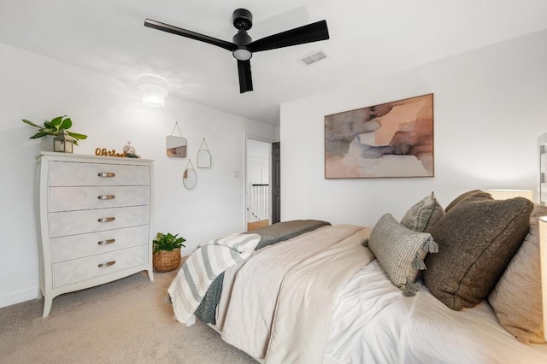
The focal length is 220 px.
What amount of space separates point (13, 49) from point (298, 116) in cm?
312

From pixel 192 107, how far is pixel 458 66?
3335mm

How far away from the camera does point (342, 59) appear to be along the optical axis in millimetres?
2305

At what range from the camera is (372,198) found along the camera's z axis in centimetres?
274

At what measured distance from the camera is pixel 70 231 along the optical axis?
1.95m

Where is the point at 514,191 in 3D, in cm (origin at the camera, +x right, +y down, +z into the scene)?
(190, 8, 176)

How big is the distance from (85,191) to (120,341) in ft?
4.28

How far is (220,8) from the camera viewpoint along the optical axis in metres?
1.63

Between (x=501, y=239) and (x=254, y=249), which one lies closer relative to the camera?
(x=501, y=239)

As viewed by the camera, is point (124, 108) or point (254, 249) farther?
point (124, 108)

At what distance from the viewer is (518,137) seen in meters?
1.97

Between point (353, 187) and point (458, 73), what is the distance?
1.55 m

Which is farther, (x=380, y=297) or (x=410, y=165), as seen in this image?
(x=410, y=165)

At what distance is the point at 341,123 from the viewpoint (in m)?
2.96

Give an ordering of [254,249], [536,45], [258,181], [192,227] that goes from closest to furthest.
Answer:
[254,249], [536,45], [192,227], [258,181]

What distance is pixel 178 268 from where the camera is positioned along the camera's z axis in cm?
287

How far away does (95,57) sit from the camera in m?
2.26

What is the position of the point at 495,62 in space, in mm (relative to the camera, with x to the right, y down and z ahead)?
(2040, -1097, 2062)

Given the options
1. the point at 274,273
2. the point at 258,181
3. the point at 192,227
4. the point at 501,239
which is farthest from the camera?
the point at 258,181

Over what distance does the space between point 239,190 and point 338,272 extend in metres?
3.24

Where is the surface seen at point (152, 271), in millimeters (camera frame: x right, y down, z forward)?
(-1404, 1037, 2604)

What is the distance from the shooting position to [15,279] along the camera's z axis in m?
2.07

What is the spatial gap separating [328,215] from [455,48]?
2.22 metres
